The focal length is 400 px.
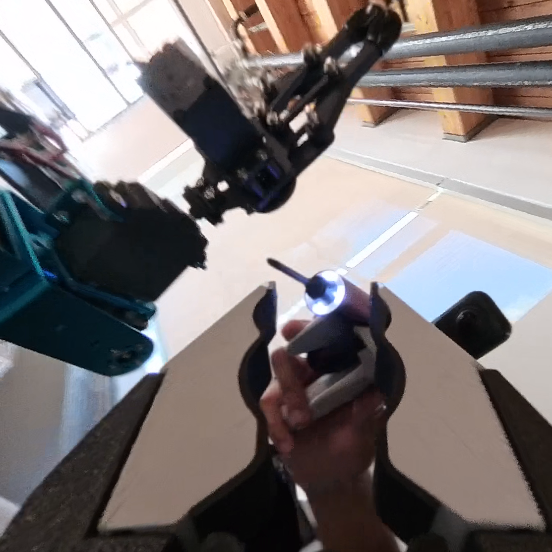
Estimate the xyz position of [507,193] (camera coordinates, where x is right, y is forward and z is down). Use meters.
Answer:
(1.335, 2.190, -0.459)

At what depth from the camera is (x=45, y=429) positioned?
427 mm

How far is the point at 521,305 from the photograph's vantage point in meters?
1.679

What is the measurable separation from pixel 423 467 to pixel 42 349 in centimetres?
14.1

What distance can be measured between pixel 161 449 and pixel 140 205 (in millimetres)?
109

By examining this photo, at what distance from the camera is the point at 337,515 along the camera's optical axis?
28.3cm

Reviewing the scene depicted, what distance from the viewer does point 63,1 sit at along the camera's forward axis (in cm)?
548.6

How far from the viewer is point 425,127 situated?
10.892ft

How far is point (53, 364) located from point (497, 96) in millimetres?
3177

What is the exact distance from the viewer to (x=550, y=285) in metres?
1.669

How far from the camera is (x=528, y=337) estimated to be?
147.0 centimetres

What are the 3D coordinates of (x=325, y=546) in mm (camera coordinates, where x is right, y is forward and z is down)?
(41, 293, 218)

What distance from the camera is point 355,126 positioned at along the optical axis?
164.27 inches

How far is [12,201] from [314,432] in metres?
0.227

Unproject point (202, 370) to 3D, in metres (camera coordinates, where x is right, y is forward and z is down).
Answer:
(-0.016, 0.094, 0.023)

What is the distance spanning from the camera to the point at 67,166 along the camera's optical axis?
0.598 feet
